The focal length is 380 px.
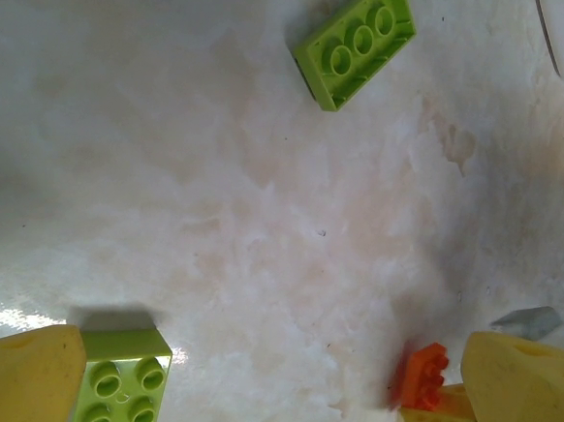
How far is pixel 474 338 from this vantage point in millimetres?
92

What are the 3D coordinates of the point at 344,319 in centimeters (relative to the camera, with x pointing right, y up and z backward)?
(3.8, -6.6, -23.3)

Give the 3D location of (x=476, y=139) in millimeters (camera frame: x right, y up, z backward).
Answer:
(137, 50, -272)

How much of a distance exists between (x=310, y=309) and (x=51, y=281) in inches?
5.12

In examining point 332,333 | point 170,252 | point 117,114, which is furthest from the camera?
point 332,333

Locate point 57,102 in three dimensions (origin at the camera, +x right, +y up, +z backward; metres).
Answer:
(-0.071, 0.035, -0.118)

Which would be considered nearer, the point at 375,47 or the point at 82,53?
the point at 82,53

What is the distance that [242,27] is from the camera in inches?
5.84

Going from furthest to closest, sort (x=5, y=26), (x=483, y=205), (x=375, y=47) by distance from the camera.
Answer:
(x=483, y=205) > (x=375, y=47) > (x=5, y=26)

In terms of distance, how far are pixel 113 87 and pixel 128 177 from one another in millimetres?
31

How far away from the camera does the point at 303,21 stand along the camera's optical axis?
16.4 cm

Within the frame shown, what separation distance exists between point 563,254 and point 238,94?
46.2cm

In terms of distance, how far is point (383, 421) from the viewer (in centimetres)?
29.4

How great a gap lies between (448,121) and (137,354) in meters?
0.222

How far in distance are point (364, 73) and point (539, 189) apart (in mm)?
273

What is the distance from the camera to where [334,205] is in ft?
0.667

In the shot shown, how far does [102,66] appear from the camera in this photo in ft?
0.403

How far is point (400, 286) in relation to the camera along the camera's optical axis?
261 millimetres

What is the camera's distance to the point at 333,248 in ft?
0.693

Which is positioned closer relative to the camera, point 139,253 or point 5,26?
point 5,26

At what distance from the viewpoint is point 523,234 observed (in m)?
0.364

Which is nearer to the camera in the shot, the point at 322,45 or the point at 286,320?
the point at 322,45

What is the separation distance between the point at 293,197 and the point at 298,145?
2.5 cm
